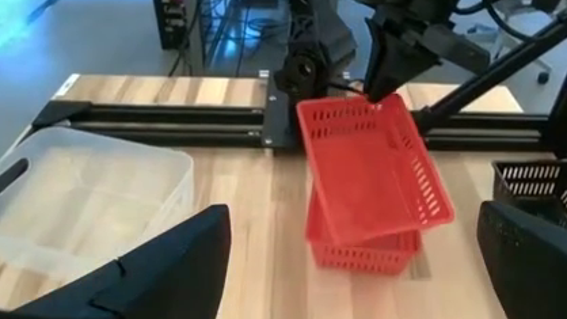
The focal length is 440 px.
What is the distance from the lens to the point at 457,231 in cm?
50.0

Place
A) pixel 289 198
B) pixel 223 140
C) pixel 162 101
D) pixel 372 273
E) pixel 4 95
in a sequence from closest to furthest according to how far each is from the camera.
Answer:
pixel 372 273
pixel 289 198
pixel 223 140
pixel 162 101
pixel 4 95

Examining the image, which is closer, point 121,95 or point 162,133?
point 162,133

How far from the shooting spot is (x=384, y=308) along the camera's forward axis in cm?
42.7

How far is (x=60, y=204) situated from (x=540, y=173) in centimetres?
58.0

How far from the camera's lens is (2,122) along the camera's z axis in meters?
2.02

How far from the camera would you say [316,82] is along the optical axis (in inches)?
21.61

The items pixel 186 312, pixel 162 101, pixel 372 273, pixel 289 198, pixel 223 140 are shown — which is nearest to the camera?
pixel 186 312

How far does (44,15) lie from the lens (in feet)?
9.37

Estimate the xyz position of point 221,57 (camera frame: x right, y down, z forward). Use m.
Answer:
(-0.326, -0.545, 2.362)

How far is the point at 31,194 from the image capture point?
1.776 feet

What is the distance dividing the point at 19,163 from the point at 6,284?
14.0cm

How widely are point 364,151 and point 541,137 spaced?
0.964 feet

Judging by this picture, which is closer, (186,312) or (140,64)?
(186,312)

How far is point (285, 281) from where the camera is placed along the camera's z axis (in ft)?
1.48

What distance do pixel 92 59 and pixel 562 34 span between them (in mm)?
2413

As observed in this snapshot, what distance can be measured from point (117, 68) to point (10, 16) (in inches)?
40.97

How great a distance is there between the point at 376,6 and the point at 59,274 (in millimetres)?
408

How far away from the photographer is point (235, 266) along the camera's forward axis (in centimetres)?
46.7

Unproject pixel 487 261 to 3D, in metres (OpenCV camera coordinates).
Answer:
(0.048, 0.024, 0.100)

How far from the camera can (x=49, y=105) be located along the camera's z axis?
65.4cm

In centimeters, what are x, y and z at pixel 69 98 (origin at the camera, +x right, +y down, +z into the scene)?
(-33.4, -9.6, 70.8)

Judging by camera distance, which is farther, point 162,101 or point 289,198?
point 162,101
